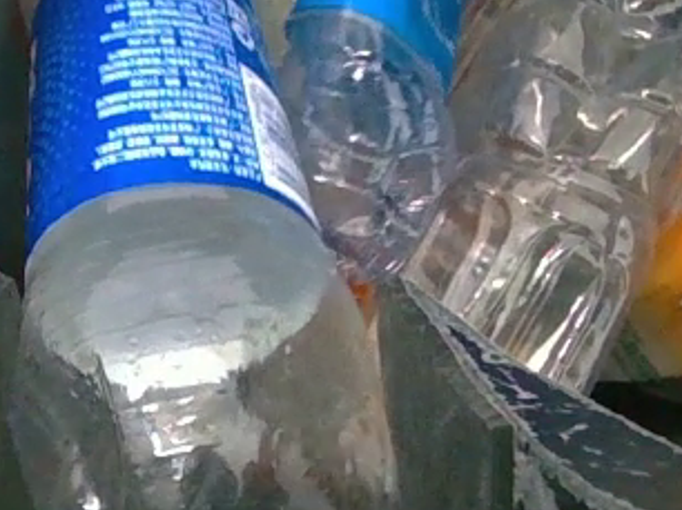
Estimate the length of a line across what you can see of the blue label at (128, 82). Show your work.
Real size: about 4.5 cm
Edges: (31, 92), (266, 69)
Apparent size = sqrt((266 - 31)^2 + (92 - 69)^2) = 236 px
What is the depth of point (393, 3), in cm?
20.8
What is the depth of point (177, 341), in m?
0.134
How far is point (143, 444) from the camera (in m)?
0.128
